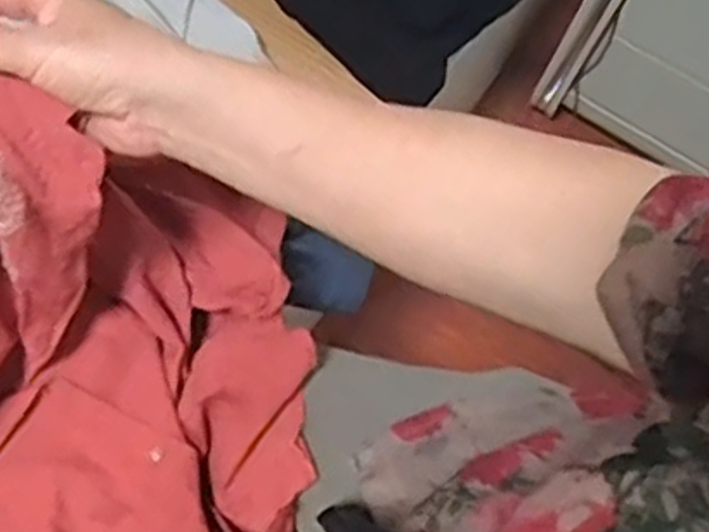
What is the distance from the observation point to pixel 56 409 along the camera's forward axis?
2.058ft

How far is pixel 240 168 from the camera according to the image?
43.8 centimetres

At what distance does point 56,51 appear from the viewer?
16.85 inches

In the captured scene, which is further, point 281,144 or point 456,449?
point 456,449

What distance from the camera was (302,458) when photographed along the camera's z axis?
617mm

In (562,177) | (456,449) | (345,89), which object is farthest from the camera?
(345,89)

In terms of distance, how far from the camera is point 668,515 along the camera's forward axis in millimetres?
319

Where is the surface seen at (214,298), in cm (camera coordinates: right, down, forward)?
(-9.5, 2.2, 65.9)

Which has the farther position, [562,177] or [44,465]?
[44,465]

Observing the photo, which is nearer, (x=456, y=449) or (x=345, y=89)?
(x=456, y=449)

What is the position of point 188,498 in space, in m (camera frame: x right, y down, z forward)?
(-0.106, 0.146, 0.625)

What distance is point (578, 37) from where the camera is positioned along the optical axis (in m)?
1.148

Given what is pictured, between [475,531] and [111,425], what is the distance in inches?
10.99

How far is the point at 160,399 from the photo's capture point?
632 mm

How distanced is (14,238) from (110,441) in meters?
0.185

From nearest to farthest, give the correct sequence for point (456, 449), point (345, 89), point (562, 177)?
1. point (562, 177)
2. point (456, 449)
3. point (345, 89)

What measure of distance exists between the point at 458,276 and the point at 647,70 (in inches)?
30.19

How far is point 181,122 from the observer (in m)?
0.429

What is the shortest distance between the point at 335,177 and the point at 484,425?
0.791ft

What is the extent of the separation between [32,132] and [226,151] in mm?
102

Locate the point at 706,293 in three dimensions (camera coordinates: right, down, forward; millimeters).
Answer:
(120, 9, 346)

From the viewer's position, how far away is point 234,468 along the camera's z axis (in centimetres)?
63.7
